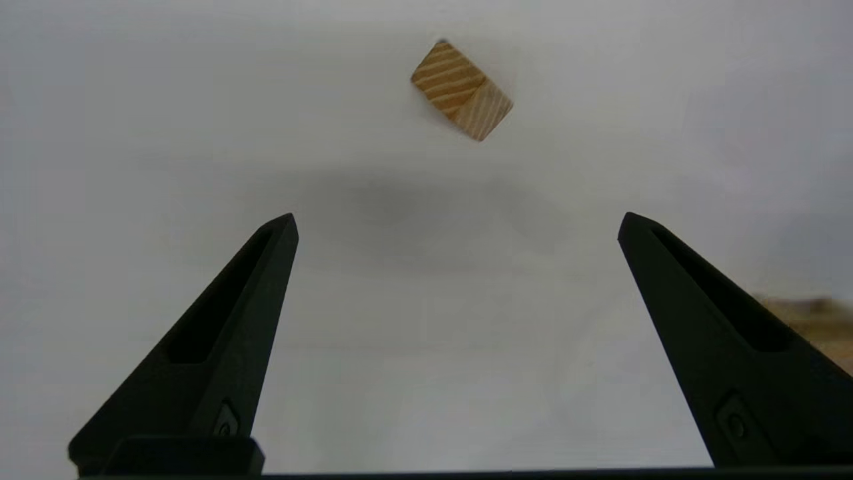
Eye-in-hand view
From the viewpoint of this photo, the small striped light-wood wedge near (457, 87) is 0.20 m away.
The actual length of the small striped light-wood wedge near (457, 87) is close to 0.05 m.
